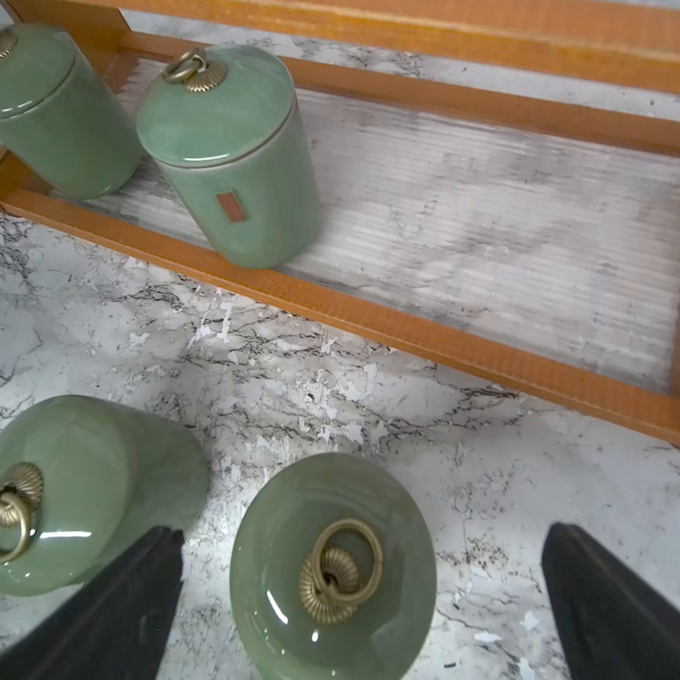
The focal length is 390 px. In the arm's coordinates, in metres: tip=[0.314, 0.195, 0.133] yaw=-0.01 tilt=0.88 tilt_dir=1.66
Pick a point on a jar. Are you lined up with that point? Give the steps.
Jar: at (333, 519)
Going straight down, the gripper lands at: (366, 542)
Error right in the picture ≈ -0.012 m
Error up in the picture ≈ 0.006 m
Picture right, in the arm's axes = (cos(yaw), sin(yaw)) = (cos(-0.01), sin(-0.01)) = (1.000, -0.010)
Picture up, in the arm's axes = (-sin(yaw), cos(yaw)) = (0.010, 1.000)
Move = error right × picture right + error up × picture up = -0.012 × (1.000, -0.010) + 0.006 × (0.010, 1.000) = (-0.012, 0.006) m
Target = tip + move = (0.314, 0.195) + (-0.012, 0.006) = (0.302, 0.201) m
Distance to move = √((-0.012)² + 0.006²) = 0.013 m
Lined up (within 0.02 m)? 0.013 < 0.02, so yes
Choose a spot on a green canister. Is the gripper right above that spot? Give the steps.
Green canister: at (35, 95)
Going straight down, the gripper lands at: (366, 542)
Error right in the picture ≈ -0.186 m
Error up in the picture ≈ 0.205 m
Picture right, in the arm's axes = (cos(yaw), sin(yaw)) = (cos(-0.01), sin(-0.01)) = (1.000, -0.010)
Picture up, in the arm's axes = (-sin(yaw), cos(yaw)) = (0.010, 1.000)
Move = error right × picture right + error up × picture up = -0.186 × (1.000, -0.010) + 0.205 × (0.010, 1.000) = (-0.184, 0.207) m
Target = tip + move = (0.314, 0.195) + (-0.184, 0.207) = (0.130, 0.402) m
Distance to move = √((-0.184)² + 0.207²) = 0.277 m
Lined up (within 0.02 m)? 0.277 ≥ 0.02, so no
